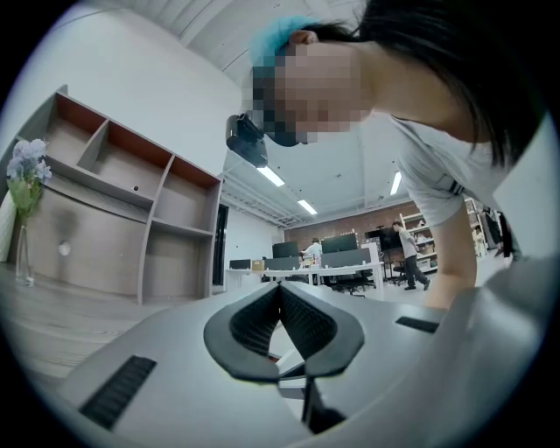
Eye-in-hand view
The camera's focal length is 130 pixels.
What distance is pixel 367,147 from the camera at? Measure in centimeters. 208.0
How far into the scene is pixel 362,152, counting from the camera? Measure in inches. 80.0
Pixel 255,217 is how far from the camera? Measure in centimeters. 457.5
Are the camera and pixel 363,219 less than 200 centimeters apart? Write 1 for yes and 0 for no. 0
